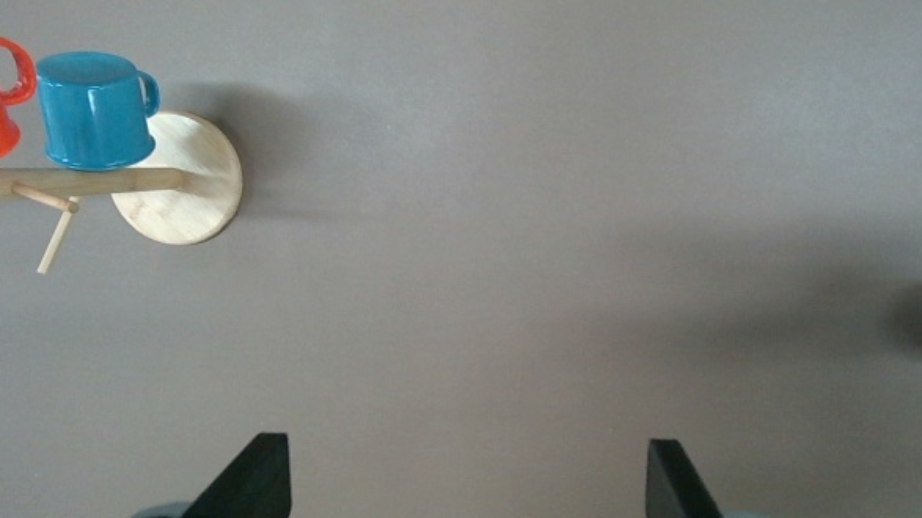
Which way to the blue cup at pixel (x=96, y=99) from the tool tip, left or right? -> Left
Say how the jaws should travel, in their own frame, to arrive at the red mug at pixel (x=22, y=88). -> Left: 29.2cm; up: 14.0cm; forward: 22.4cm
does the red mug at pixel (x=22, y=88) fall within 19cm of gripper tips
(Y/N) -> N
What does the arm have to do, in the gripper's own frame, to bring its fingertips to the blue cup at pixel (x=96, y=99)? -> Left: 28.9cm; up: 14.2cm; forward: 28.8cm
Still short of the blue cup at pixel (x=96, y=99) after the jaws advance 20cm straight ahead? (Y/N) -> Y
